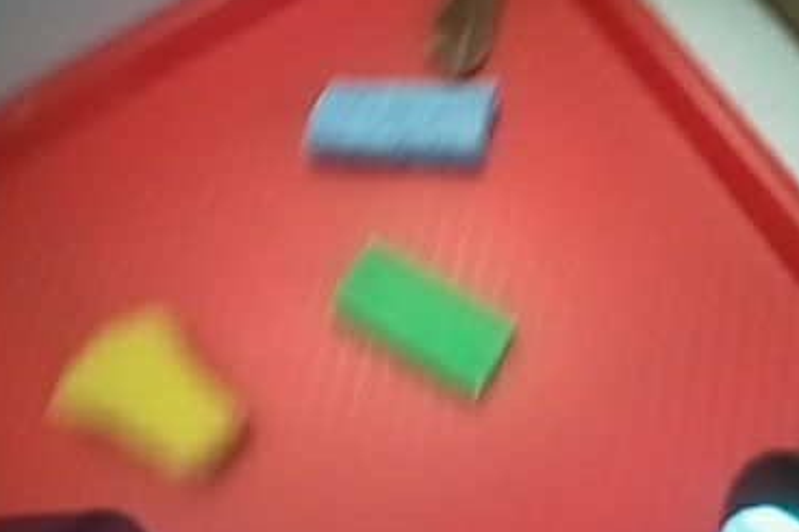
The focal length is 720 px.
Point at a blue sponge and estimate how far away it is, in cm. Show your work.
Location: (365, 120)
Edge pixels: (309, 123), (491, 123)
Size in pixels = 491 - 309 = 182 px
Physical size: about 7.2 cm
Distance from the camera = focal length * physical size / size in pixels = 720 * 7.2 / 182 = 28.5 cm
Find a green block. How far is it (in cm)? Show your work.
Location: (398, 302)
Edge pixels: (349, 275), (499, 362)
Size in pixels = sqrt((499 - 349)^2 + (362 - 275)^2) = 173 px
Physical size: about 6.4 cm
Distance from the camera = focal length * physical size / size in pixels = 720 * 6.4 / 173 = 26.6 cm
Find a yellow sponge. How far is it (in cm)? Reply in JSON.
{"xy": [133, 389], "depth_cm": 25.5}
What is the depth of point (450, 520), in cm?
25.2
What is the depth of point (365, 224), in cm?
28.3
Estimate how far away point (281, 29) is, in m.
0.311
